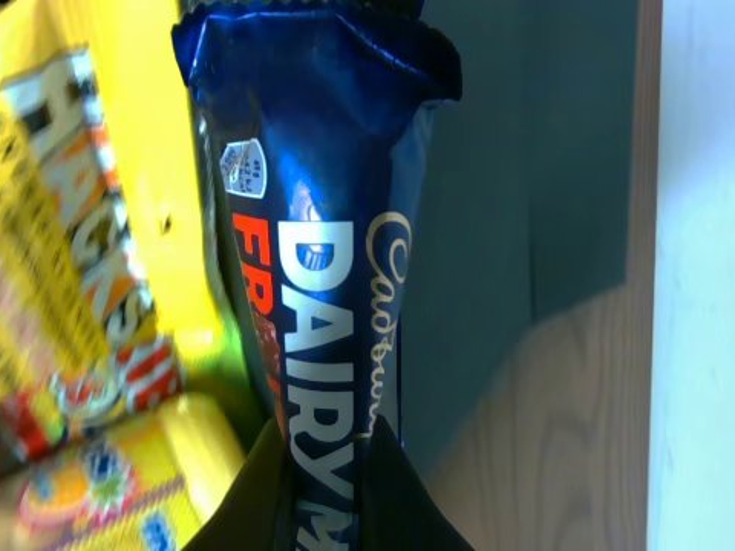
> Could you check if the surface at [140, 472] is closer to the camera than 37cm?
Yep.
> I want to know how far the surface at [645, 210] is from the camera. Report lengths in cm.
I'd say 32.4cm.
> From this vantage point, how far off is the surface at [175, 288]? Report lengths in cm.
I'd estimate 15.9cm.
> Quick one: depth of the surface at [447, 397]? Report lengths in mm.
I'd estimate 287mm.
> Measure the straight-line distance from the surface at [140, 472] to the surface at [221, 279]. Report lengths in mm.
Close to 67mm.
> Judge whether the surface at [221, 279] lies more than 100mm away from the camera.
Yep.
